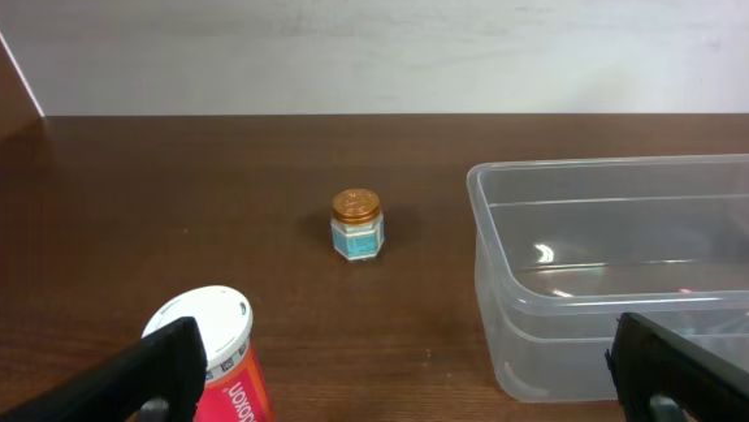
With respect to the image's vertical axis, is the white cap at <216, 304> displaced down or up from the gold-lidded Tiger Balm jar?
down
Horizontal centring check: should the white cap at <216, 304> move left or right, with the camera held still?
right
To bring the gold-lidded Tiger Balm jar to the white cap at <216, 304>, is the motion to the right or to the left in the image?
left
Does the gold-lidded Tiger Balm jar span more than 0.8 inches in width? (Y/N)
Y
Relative to the white cap at <216, 304>, is the gold-lidded Tiger Balm jar closer to or farther from the camera?
farther
